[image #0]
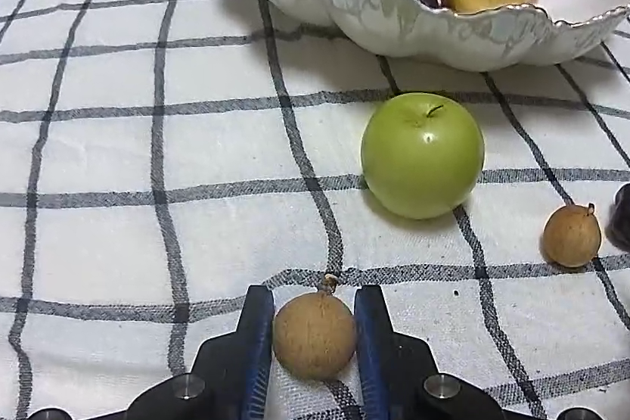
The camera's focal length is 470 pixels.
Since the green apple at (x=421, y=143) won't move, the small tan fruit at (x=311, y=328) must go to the right in the image to meet it.
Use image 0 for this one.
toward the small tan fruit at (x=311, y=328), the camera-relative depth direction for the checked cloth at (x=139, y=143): closer
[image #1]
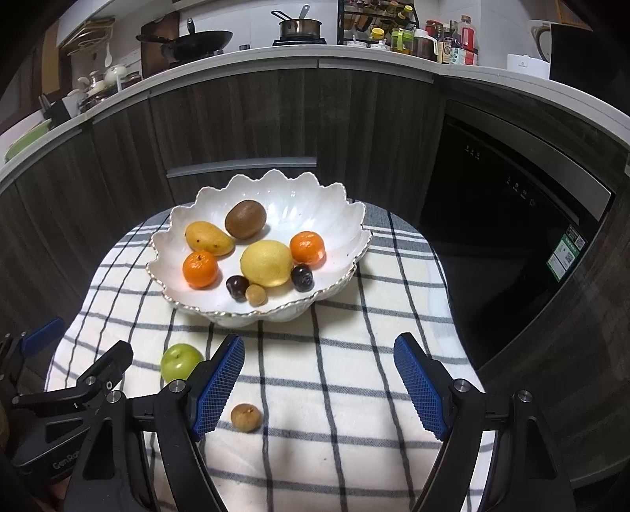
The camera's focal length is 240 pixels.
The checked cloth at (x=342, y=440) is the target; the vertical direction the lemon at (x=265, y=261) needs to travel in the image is down.
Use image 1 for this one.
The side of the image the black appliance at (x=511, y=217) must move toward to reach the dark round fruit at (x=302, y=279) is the left.
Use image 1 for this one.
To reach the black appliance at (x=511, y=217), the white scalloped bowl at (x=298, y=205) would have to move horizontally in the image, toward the right.
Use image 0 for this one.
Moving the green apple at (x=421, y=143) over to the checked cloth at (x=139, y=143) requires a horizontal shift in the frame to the left.
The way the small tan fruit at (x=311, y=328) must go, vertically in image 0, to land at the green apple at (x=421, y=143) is up.
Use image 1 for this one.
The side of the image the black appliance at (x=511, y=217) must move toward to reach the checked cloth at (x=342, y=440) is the left.
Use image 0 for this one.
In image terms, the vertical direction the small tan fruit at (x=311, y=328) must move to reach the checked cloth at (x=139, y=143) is up.
